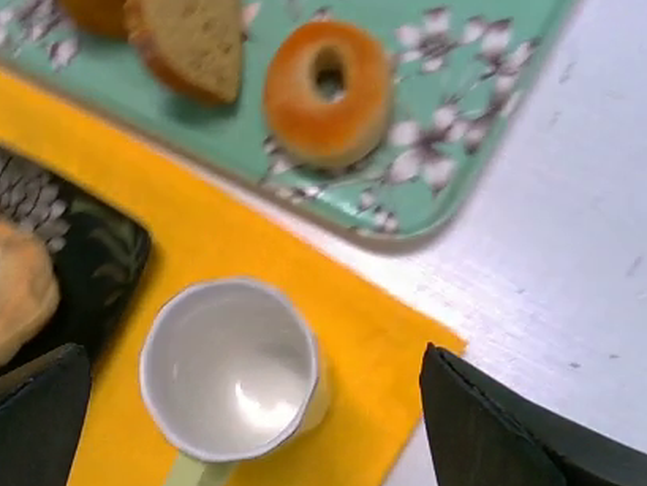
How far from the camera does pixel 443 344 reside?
36.4 cm

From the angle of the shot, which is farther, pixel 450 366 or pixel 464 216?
pixel 464 216

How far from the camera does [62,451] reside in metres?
0.12

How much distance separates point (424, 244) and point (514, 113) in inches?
4.09

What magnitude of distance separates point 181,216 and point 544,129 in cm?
24.1

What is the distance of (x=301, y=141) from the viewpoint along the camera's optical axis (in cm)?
39.0

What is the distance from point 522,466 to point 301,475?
29.0 cm

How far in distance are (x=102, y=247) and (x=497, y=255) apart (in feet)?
0.84

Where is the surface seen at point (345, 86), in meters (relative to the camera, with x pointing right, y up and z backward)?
(0.013, 0.097, -0.398)

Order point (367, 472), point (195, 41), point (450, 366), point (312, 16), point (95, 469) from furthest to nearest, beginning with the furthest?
point (312, 16), point (195, 41), point (95, 469), point (367, 472), point (450, 366)

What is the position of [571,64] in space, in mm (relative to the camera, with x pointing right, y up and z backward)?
(159, 114, -417)

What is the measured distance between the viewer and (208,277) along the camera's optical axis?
0.40 metres

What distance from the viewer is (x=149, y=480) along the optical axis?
14.58 inches

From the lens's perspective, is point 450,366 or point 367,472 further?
point 367,472

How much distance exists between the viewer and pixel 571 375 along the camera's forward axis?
14.08 inches

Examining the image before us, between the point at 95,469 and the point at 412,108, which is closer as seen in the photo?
the point at 95,469

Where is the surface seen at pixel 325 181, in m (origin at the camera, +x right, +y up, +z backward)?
(0.001, 0.040, -0.414)

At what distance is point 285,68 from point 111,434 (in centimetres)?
25.8

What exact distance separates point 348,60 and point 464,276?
0.496ft

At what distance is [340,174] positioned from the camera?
41.4cm

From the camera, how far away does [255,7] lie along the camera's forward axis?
0.46 m

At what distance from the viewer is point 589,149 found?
398mm

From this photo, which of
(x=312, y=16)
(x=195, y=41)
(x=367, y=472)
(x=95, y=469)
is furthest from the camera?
(x=312, y=16)
